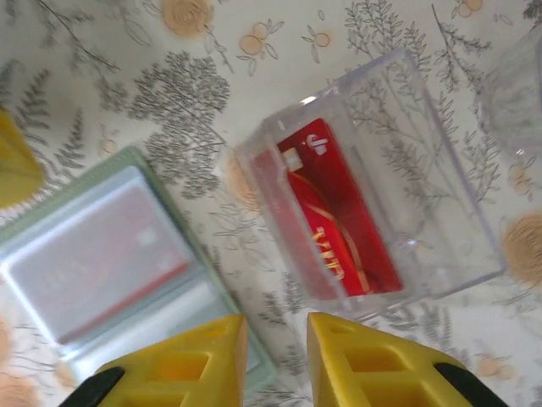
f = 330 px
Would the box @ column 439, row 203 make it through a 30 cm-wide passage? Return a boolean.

true

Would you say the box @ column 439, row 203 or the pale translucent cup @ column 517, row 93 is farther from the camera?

the box

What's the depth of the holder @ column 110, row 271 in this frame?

18.2 cm

